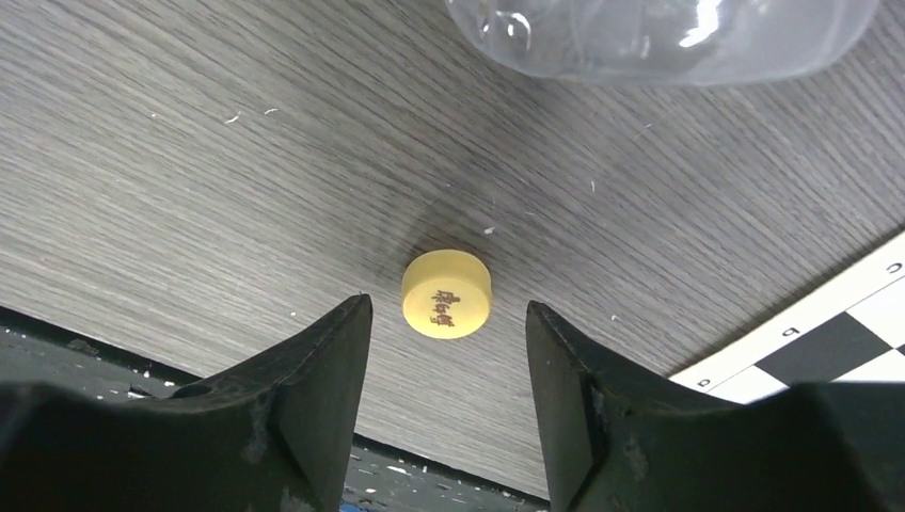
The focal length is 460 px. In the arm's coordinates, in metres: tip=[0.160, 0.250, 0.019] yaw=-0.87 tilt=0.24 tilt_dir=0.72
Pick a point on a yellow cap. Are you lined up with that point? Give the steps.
Yellow cap: at (447, 276)
Going straight down, the gripper lands at: (445, 309)
Error right in the image ≈ 0.001 m
Error up in the image ≈ 0.014 m
Image right, in the arm's axes = (cos(yaw), sin(yaw)) = (cos(-0.87), sin(-0.87)) = (0.645, -0.764)
Image up, in the arm's axes = (-sin(yaw), cos(yaw)) = (0.764, 0.645)
Move = error right × image right + error up × image up = 0.001 × (0.645, -0.764) + 0.014 × (0.764, 0.645) = (0.011, 0.008) m
Target = tip + move = (0.160, 0.250) + (0.011, 0.008) = (0.171, 0.258) m
Distance to move = √(0.011² + 0.008²) = 0.014 m
Lined up (within 0.02 m)? 0.014 < 0.02, so yes
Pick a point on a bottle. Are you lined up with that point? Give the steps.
Bottle: at (598, 42)
Going straight down, the gripper lands at: (445, 309)
Error right in the image ≈ 0.037 m
Error up in the image ≈ 0.079 m
Image right, in the arm's axes = (cos(yaw), sin(yaw)) = (cos(-0.87), sin(-0.87)) = (0.645, -0.764)
Image up, in the arm's axes = (-sin(yaw), cos(yaw)) = (0.764, 0.645)
Move = error right × image right + error up × image up = 0.037 × (0.645, -0.764) + 0.079 × (0.764, 0.645) = (0.084, 0.023) m
Target = tip + move = (0.160, 0.250) + (0.084, 0.023) = (0.244, 0.273) m
Distance to move = √(0.084² + 0.023²) = 0.087 m
Lined up (within 0.02 m)? 0.087 ≥ 0.02, so no
